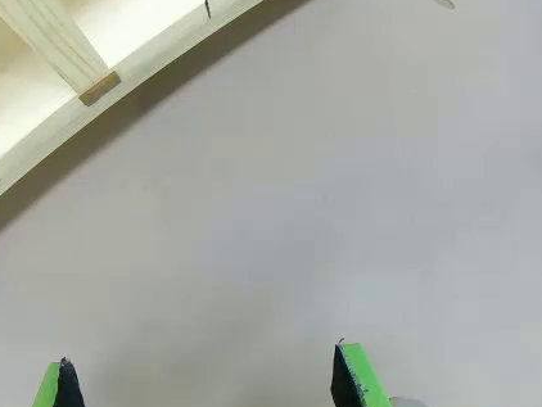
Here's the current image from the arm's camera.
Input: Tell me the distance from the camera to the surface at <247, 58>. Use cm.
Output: 26.3
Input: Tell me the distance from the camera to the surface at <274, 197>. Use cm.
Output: 24.9
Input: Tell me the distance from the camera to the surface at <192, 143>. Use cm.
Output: 25.4
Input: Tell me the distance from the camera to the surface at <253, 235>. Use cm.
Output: 24.6
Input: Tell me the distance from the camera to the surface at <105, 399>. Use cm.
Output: 22.9
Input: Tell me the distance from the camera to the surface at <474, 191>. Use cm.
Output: 25.1
